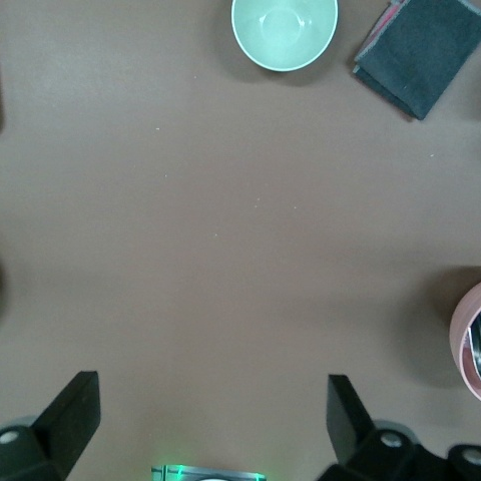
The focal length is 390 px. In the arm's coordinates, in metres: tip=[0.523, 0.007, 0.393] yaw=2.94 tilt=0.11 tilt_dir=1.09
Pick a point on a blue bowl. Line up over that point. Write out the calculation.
Blue bowl: pixel (283, 35)
Spot straight below the gripper: (239, 223)
Offset right in the image: about 0.057 m
Offset up in the image: about 0.237 m
Image right, in the arm's axes = (cos(yaw), sin(yaw)) = (cos(2.94), sin(2.94)) = (-0.980, 0.200)
Image up, in the arm's axes = (-sin(yaw), cos(yaw)) = (-0.200, -0.980)
Move = offset right * image right + offset up * image up = 0.057 * (-0.980, 0.200) + 0.237 * (-0.200, -0.980) = (-0.103, -0.221) m
Goal = tip + move = (0.523, 0.007) + (-0.103, -0.221) = (0.420, -0.214) m
Length of the move = sqrt((-0.103)^2 + (-0.221)^2) = 0.244 m
Lined up before moving (within 0.02 m)? 0.244 >= 0.02, so no
